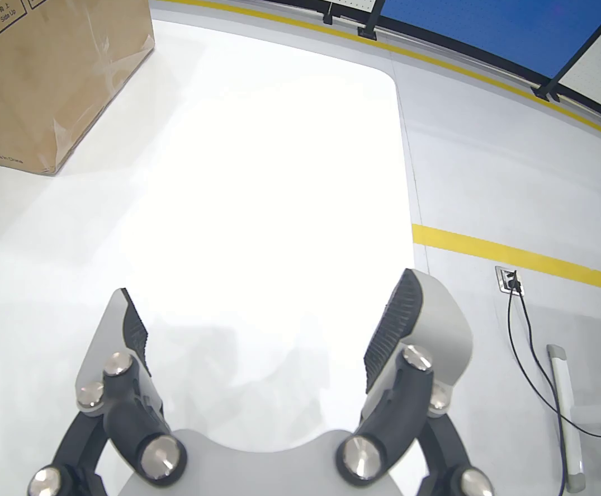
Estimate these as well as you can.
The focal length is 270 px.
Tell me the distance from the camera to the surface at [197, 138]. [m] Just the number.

0.278

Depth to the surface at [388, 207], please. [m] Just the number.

0.288

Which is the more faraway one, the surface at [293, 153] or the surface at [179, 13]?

surface at [179, 13]

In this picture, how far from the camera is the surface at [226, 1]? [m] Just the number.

1.815

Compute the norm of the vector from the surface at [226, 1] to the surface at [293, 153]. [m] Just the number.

2.259

